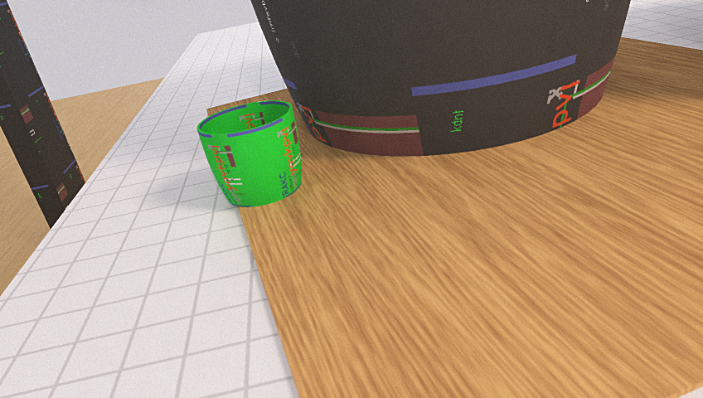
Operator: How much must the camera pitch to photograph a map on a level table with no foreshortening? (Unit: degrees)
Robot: about 64 degrees
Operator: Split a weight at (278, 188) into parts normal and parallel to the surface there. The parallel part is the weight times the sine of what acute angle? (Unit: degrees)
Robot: about 79 degrees
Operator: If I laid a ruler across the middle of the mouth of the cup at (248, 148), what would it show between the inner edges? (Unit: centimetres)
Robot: about 4.9 cm
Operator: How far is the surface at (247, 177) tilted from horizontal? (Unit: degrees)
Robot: about 84 degrees
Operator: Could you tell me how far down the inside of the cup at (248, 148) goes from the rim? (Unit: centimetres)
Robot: about 4.1 cm
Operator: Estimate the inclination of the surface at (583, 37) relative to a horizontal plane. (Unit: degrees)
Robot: about 79 degrees
